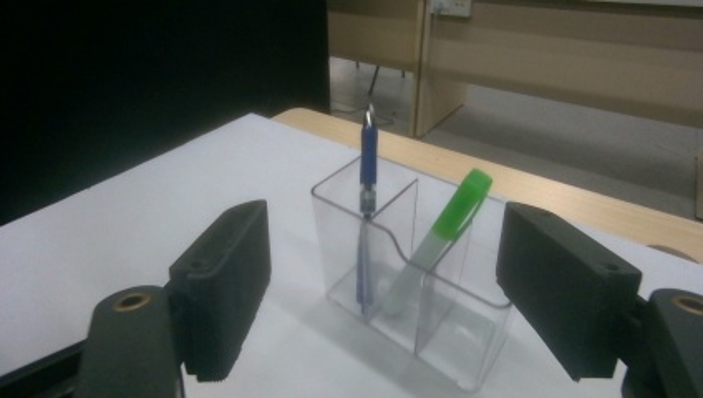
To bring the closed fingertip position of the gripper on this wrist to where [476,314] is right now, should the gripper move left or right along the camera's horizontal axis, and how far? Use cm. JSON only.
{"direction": "right", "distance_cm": 5.5}

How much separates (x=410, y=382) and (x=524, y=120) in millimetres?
2168

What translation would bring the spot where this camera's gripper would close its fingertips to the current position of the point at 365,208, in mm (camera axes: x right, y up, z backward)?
(1, 0, -141)

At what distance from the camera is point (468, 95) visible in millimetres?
2381

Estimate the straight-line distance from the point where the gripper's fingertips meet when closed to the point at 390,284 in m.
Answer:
0.114

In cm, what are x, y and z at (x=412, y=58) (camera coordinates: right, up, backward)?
(29.0, 66.6, -170.8)

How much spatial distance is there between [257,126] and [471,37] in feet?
4.304

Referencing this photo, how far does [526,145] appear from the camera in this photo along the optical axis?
1.865 metres

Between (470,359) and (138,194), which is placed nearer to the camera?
(470,359)

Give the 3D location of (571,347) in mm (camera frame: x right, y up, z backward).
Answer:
(46, -31, -74)

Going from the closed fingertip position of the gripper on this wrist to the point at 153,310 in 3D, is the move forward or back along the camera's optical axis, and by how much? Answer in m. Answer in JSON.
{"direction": "back", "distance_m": 0.053}

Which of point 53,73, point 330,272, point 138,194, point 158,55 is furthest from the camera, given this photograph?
point 158,55

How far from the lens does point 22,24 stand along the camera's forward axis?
67.3 cm

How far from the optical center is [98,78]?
2.604ft

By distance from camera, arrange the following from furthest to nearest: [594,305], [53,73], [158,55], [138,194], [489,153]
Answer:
1. [489,153]
2. [158,55]
3. [53,73]
4. [138,194]
5. [594,305]

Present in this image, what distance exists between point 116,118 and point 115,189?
1.812 feet

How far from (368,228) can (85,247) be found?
0.295m

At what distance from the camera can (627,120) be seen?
2065 millimetres

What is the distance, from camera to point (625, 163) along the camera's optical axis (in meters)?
1.709

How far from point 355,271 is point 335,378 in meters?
0.071

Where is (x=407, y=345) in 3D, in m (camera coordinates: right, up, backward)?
(0.038, -0.099, -0.243)

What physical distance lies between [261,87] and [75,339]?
1.039 metres

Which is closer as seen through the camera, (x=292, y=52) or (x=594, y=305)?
(x=594, y=305)

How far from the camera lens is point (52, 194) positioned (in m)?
0.794

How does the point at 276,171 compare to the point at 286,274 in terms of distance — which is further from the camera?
the point at 276,171

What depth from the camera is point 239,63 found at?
42.83 inches

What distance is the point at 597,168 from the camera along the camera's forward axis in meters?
1.680
